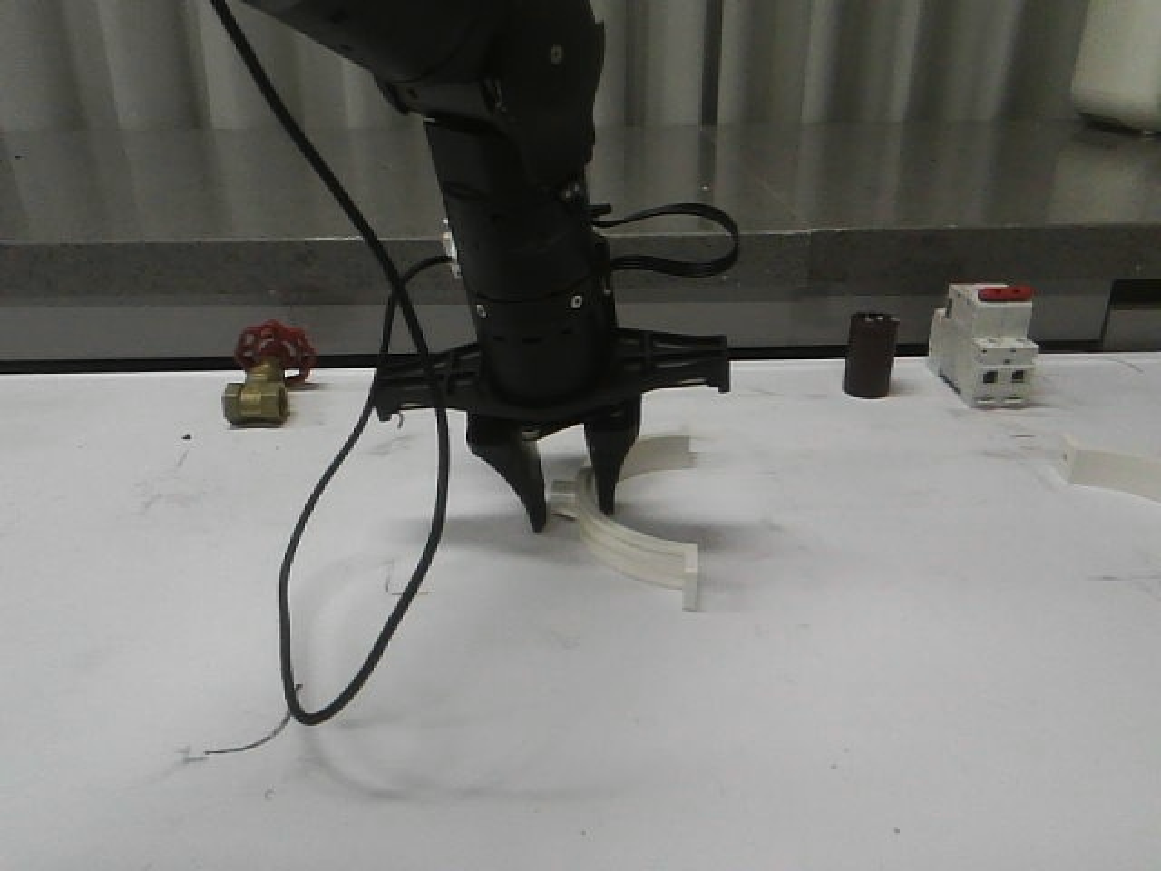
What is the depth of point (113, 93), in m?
1.251
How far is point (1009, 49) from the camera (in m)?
1.187
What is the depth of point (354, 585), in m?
0.410
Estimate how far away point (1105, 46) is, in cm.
103.2
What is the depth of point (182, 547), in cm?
44.2
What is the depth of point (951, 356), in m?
0.596
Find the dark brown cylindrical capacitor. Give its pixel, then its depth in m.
(873, 336), 0.574 m
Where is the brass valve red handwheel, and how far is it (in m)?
(278, 354), 0.599 m
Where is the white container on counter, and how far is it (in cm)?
(1116, 78), 101.5 cm
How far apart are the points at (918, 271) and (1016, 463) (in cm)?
17.8
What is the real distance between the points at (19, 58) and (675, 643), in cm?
128.2
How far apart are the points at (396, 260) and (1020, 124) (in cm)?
106.7
